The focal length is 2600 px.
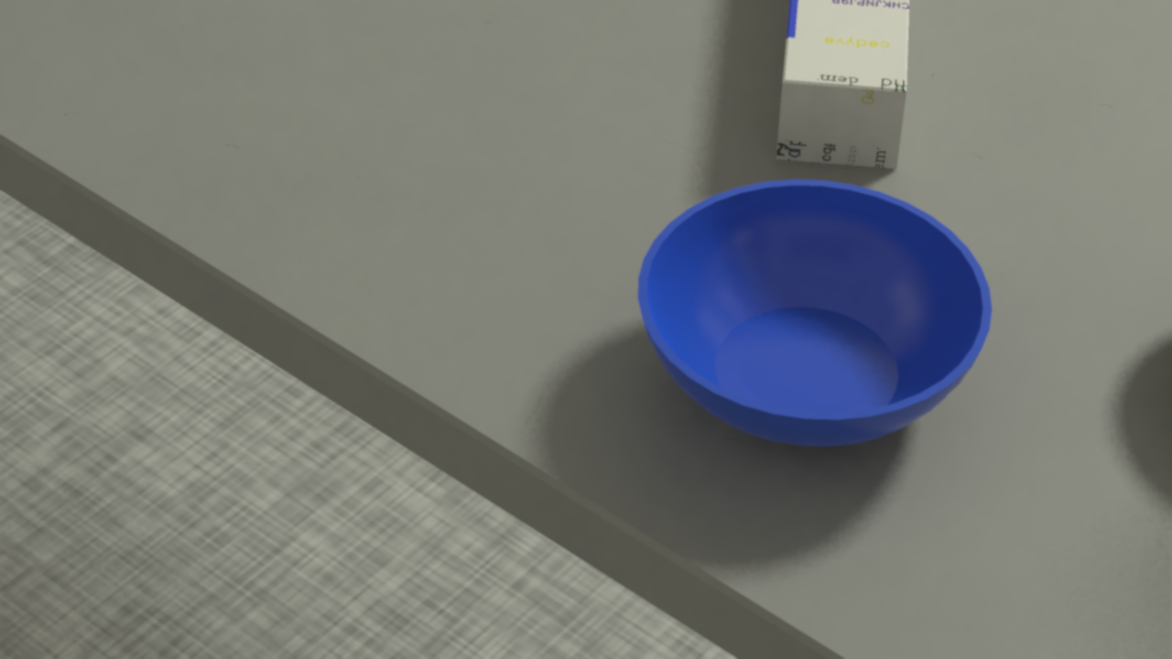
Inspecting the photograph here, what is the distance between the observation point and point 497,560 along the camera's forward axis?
6.033 feet

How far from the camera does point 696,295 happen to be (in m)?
0.88

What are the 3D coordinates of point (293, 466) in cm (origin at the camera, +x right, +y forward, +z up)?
(-21.4, 190.2, -10.0)

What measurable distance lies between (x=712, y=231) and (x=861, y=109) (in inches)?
3.53

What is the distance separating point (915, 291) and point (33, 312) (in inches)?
49.46

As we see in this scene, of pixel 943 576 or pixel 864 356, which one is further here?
pixel 864 356

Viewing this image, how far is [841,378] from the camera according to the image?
2.858 feet

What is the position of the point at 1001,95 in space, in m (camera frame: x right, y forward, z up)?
(0.158, 0.990, 0.089)

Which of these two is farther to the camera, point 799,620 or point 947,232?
point 947,232

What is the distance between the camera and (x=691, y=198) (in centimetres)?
94.4

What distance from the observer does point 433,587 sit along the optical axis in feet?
5.97

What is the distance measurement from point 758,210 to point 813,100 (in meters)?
0.07

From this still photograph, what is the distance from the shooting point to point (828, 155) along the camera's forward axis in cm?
95.5

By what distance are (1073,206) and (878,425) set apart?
0.560 ft

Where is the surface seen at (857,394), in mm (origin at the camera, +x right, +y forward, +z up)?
(90, 865, -22)

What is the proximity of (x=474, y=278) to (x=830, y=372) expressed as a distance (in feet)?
0.43

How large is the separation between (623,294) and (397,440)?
0.09 meters

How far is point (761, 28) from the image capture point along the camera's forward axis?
40.10 inches

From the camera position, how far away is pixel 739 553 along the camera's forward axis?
2.686 feet

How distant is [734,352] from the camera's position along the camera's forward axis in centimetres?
87.9
